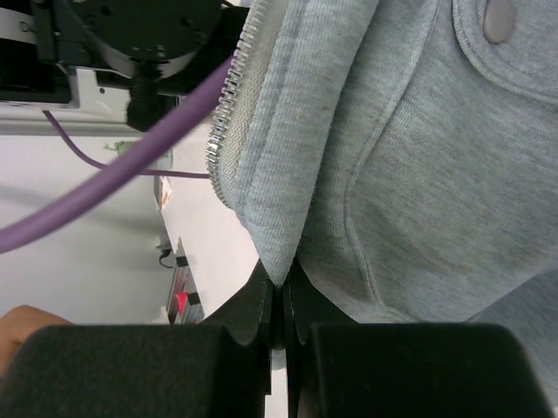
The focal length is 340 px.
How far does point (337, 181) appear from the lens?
120 mm

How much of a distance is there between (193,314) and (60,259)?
0.633 m

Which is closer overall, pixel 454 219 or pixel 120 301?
pixel 454 219

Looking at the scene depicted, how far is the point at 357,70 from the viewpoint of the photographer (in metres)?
0.111

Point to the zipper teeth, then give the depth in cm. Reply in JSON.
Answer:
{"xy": [228, 112], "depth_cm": 10.0}

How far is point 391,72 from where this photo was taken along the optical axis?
0.110 metres

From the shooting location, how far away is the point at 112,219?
3.824 ft

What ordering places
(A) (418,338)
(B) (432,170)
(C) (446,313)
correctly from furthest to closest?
(C) (446,313), (B) (432,170), (A) (418,338)

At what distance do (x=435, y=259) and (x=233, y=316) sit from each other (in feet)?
0.302

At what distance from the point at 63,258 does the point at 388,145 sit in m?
1.323

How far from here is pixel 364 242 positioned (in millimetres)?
131

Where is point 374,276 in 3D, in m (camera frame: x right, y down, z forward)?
(0.036, 0.025, 0.137)

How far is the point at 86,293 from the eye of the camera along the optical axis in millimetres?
1313

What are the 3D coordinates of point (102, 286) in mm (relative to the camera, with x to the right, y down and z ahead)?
(-716, 285, 1332)

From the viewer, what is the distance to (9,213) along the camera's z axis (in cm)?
96.4

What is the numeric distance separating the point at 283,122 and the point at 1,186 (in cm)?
110.6

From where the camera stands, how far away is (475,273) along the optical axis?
0.141 meters

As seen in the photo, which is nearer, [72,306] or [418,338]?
[418,338]
